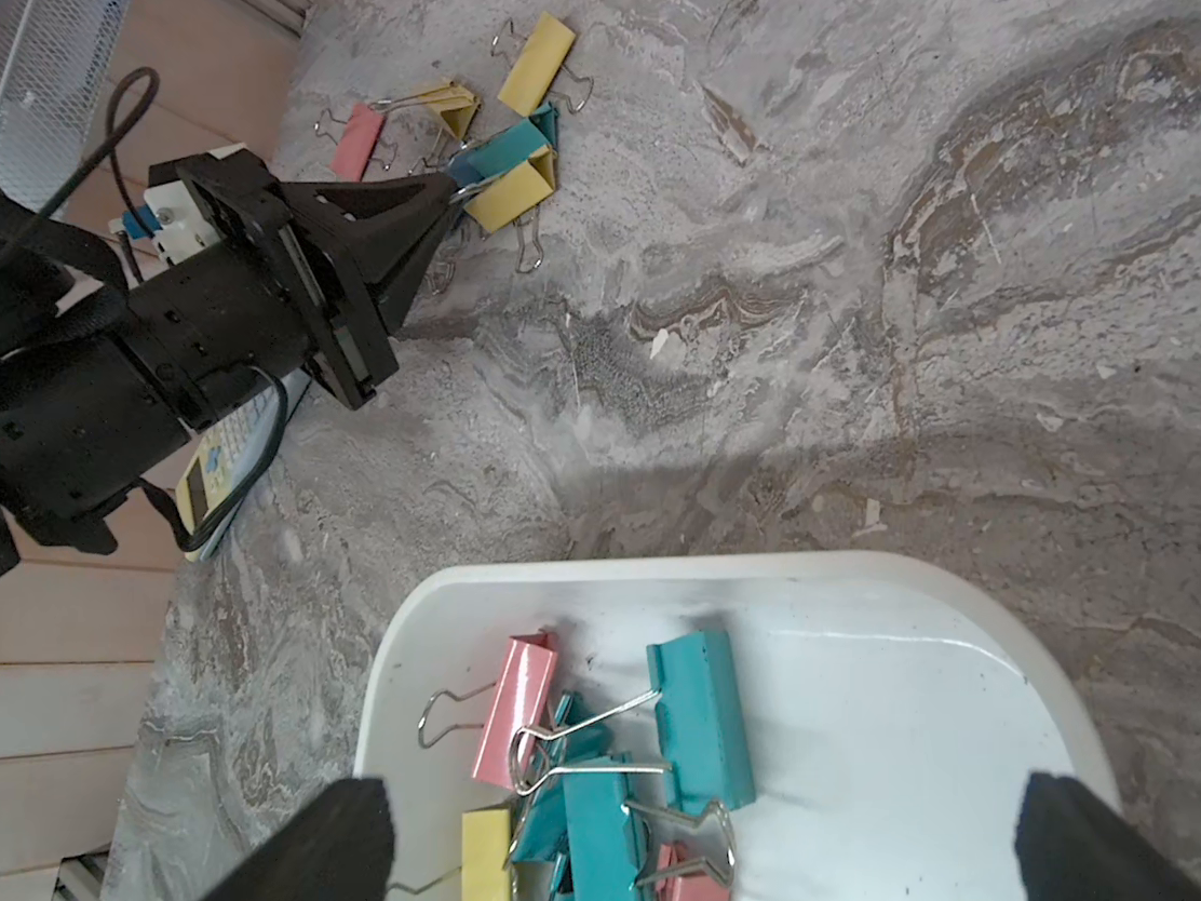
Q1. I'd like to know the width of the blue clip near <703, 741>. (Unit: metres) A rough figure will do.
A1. Best guess: 0.03 metres.

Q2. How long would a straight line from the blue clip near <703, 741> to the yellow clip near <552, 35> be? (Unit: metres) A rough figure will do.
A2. It's about 0.35 metres.

